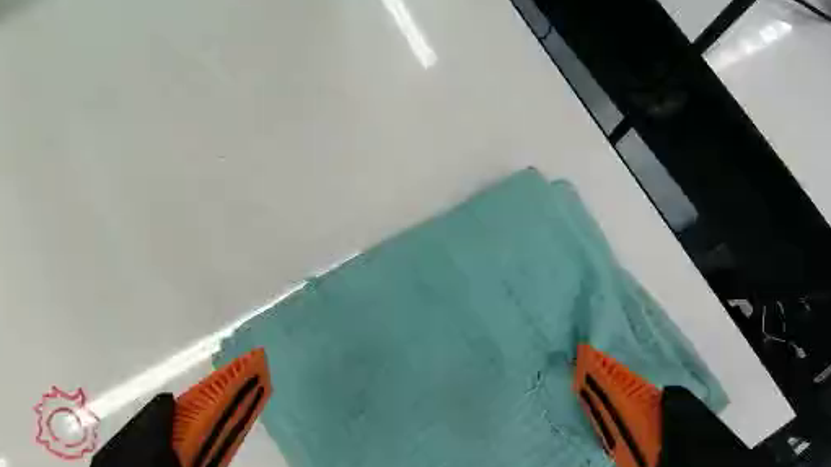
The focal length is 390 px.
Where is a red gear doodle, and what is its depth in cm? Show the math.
Location: (67, 423)
Edges: (66, 391), (66, 459)
Apparent span = 459 - 391 = 68 px
Real span: about 4.3 cm
Distance from the camera = focal length * real span / apparent span = 390 * 4.3 / 68 = 24.7 cm
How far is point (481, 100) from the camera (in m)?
0.274
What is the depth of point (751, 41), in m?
0.276
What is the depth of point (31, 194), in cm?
26.3
